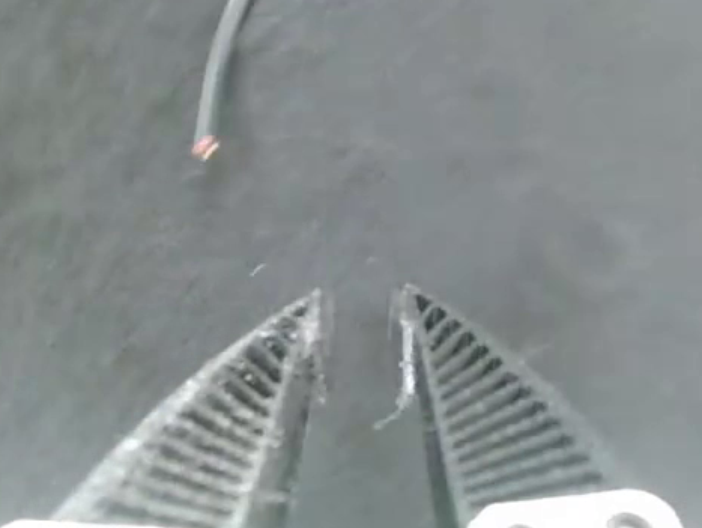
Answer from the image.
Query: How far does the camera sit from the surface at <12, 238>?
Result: ~15.3 centimeters
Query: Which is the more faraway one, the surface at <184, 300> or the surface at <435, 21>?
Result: the surface at <435, 21>
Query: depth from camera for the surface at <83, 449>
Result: ~15.4 centimeters
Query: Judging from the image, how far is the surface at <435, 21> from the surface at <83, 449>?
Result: ~14.4 centimeters
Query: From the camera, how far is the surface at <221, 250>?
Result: ~16.8 centimeters
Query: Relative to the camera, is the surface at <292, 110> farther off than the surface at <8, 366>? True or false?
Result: true
